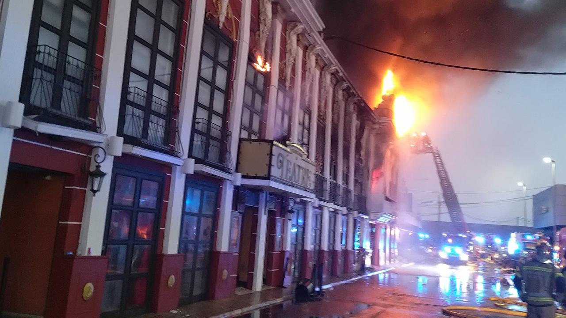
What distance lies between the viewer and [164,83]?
11195mm

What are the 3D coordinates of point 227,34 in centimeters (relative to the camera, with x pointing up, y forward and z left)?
(383, 1393, 170)

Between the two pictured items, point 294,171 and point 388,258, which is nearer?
point 294,171

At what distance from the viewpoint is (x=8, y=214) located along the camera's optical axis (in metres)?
8.84

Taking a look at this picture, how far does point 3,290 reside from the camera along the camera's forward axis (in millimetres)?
8430

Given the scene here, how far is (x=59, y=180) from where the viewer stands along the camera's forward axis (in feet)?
28.3

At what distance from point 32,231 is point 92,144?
6.55 feet

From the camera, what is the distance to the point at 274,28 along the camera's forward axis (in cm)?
1694

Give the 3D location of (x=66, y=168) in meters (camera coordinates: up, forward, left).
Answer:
(-0.18, 8.37, 4.00)

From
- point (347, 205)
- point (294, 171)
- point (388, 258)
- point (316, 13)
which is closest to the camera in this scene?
point (294, 171)

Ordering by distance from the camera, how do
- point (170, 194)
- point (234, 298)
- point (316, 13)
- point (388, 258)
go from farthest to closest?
point (388, 258)
point (316, 13)
point (234, 298)
point (170, 194)

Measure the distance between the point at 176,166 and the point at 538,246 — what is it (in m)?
8.37

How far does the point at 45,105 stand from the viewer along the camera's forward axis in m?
7.82

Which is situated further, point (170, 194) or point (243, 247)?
point (243, 247)

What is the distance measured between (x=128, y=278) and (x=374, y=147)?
26139mm

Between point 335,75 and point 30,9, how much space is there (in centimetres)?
1826

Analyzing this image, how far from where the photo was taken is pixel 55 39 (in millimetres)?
8156

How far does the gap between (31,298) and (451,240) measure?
45.8m

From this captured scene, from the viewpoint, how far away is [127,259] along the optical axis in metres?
9.98

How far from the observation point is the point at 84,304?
27.5ft

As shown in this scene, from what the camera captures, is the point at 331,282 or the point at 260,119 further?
the point at 331,282

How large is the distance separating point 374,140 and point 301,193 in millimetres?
18563

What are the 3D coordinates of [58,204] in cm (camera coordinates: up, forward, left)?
(-86, 858, 427)
